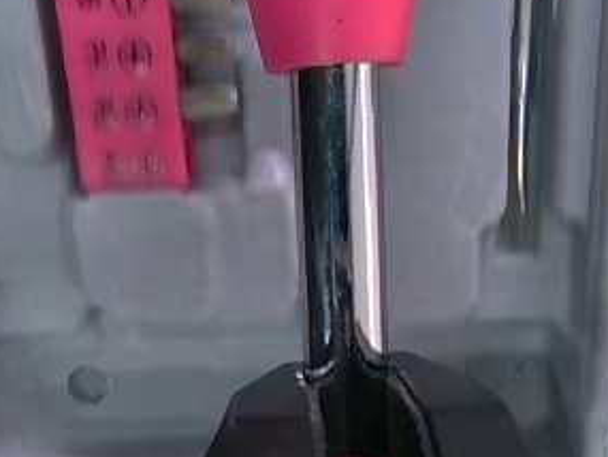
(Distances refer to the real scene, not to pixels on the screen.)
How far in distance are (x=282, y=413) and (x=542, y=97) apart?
0.226 ft

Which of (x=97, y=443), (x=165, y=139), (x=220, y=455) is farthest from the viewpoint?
(x=97, y=443)

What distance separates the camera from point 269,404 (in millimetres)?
84

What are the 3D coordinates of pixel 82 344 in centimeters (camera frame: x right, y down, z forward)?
(-3.7, 1.9, 13.9)

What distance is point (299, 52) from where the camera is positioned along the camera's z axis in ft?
0.288

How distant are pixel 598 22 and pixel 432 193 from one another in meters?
0.033

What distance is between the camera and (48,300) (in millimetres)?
136

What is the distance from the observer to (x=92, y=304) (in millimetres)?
130

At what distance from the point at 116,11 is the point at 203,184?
2.7 centimetres

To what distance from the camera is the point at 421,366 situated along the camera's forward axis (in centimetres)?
9.3

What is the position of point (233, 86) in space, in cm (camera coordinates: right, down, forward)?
(-1.0, -2.1, 12.5)

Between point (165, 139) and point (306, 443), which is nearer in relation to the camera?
point (306, 443)

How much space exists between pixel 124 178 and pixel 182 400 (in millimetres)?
41

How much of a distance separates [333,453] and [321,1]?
1.95 inches

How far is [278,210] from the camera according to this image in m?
0.128

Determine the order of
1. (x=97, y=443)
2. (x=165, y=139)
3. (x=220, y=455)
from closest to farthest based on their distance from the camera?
(x=220, y=455) → (x=165, y=139) → (x=97, y=443)

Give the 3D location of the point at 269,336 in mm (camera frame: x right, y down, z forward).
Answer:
(-6, 18, 138)

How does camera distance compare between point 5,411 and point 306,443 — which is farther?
point 5,411

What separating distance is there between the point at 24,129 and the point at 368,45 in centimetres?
6.0

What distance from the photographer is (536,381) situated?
0.138 m

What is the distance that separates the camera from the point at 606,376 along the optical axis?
0.131m

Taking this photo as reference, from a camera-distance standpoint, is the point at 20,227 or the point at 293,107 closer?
the point at 293,107

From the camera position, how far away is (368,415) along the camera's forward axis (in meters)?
0.095
